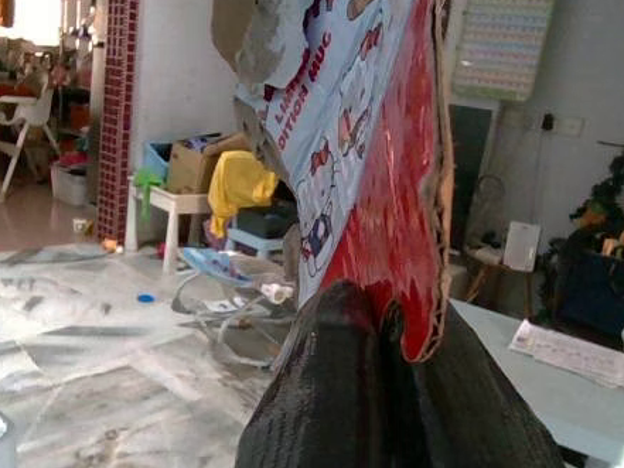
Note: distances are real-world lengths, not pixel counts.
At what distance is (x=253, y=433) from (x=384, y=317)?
0.03 m

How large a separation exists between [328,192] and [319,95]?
1.20 inches

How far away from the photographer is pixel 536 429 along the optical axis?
2.53 inches

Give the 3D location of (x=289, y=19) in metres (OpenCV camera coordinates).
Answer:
(-0.006, -0.061, 0.164)

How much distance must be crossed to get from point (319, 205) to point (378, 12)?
5.1 centimetres

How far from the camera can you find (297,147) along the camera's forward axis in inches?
6.78

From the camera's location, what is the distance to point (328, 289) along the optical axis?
99mm

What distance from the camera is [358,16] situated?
0.14m

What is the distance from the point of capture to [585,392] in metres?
1.11

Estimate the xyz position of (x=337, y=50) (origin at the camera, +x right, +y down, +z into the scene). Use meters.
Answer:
(0.006, -0.047, 0.147)

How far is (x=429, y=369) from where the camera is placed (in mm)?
66

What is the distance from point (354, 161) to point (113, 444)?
4.808 ft

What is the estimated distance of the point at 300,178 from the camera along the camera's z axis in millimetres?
173

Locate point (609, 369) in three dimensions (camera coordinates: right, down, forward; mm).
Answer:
(650, 297, 1230)

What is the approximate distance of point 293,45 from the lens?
166 mm

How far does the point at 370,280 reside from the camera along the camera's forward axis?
101mm
